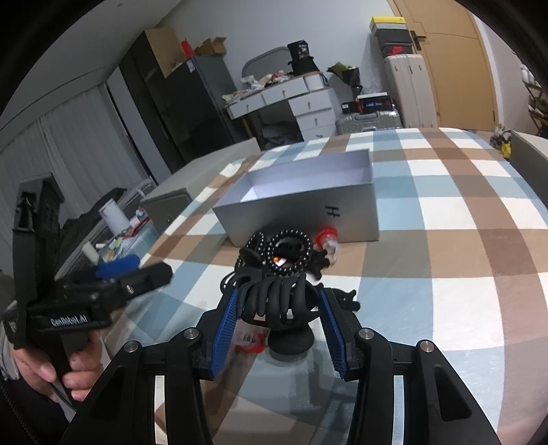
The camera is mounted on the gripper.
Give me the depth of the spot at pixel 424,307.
around 4.9 inches
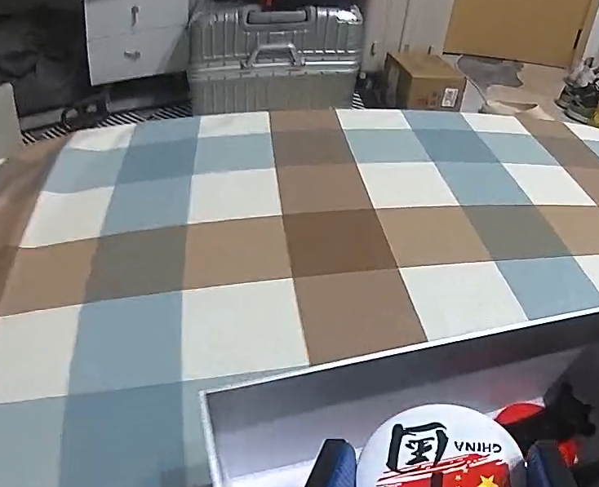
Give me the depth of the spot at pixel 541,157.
around 16.6 inches
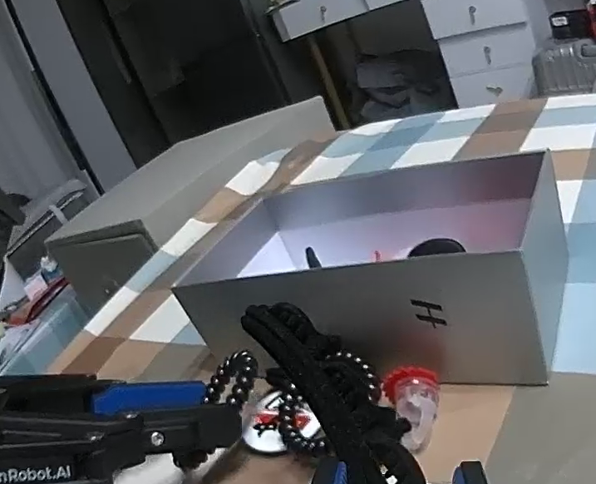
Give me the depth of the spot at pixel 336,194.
around 11.8 inches
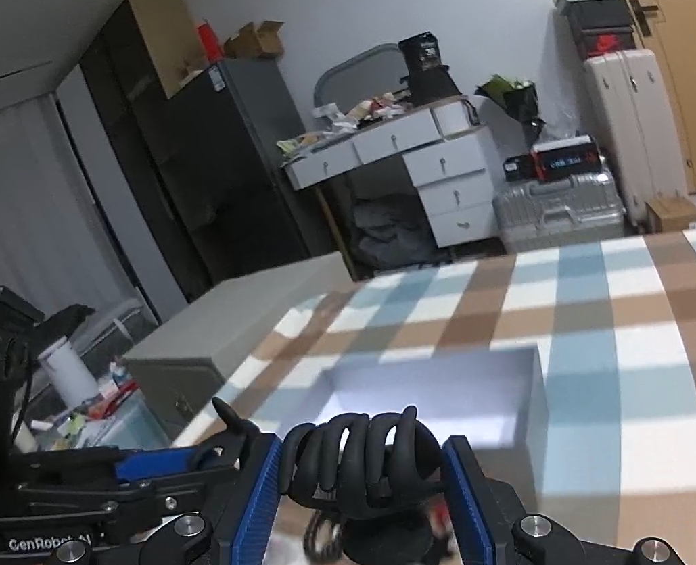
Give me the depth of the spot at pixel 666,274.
around 14.5 inches
